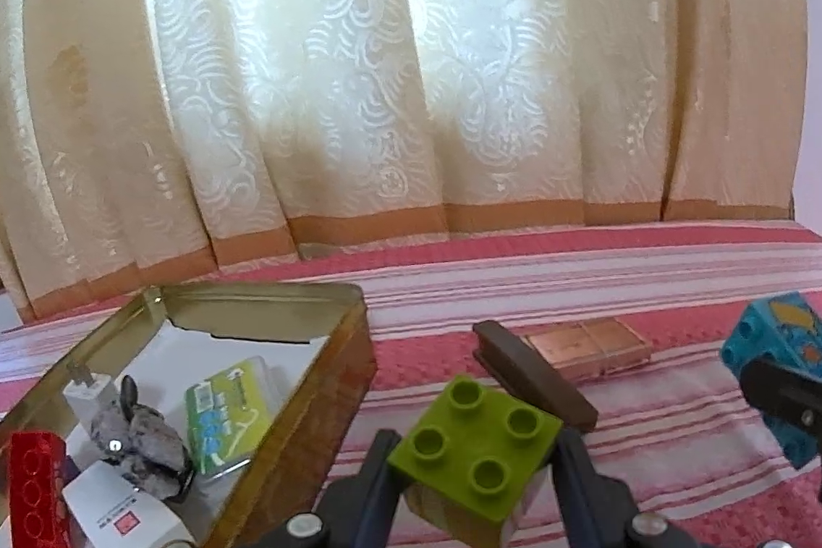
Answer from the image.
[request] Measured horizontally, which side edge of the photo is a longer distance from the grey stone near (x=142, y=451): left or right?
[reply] right
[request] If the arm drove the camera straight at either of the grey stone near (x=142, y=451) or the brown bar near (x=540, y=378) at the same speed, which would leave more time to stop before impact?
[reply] the brown bar
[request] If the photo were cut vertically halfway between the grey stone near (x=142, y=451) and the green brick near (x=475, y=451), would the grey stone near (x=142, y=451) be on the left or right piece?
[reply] left
